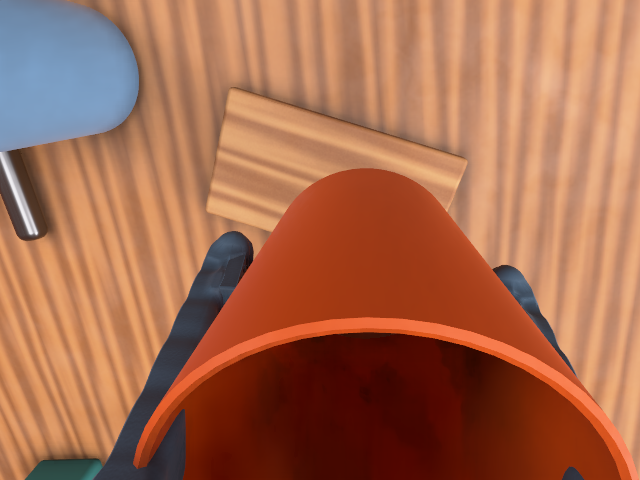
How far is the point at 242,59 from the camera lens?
1.231 feet

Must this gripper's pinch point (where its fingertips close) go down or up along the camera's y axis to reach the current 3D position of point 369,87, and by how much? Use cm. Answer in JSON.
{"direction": "up", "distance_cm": 15.2}

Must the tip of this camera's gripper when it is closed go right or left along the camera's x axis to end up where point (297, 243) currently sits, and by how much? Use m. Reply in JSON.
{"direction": "left", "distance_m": 0.023}

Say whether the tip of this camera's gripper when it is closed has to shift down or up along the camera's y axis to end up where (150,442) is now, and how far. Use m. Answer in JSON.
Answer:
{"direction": "down", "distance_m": 0.017}

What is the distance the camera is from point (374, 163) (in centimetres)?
38.0

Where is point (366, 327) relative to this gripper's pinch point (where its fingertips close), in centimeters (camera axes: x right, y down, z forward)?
(-1.1, -0.6, -11.2)

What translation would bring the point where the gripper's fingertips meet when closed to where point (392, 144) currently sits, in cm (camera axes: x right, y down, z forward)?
(4.5, -10.2, 19.7)

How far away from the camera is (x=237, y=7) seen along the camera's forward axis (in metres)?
0.36

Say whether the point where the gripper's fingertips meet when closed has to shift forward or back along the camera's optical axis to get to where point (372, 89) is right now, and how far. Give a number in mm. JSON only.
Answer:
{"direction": "forward", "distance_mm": 198}

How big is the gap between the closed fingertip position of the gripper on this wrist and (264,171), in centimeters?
24.2

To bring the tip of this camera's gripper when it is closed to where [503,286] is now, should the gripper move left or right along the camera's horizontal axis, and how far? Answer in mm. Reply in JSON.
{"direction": "right", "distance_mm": 25}

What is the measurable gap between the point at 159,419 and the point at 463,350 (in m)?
0.12

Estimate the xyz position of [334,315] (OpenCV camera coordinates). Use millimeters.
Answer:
(2, 11, 64)

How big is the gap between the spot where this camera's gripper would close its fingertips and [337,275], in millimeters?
98

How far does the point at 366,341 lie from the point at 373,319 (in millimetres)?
146

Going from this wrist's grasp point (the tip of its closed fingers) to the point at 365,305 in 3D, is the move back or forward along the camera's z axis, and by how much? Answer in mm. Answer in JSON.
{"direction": "back", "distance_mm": 109}

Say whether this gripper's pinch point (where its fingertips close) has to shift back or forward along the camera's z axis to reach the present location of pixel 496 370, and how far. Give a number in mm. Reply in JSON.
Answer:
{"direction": "back", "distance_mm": 41}

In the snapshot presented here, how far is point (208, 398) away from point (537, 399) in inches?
3.33

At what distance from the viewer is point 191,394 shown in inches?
3.89

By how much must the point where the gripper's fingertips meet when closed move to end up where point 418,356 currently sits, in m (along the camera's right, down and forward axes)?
(0.024, 0.031, 0.006)
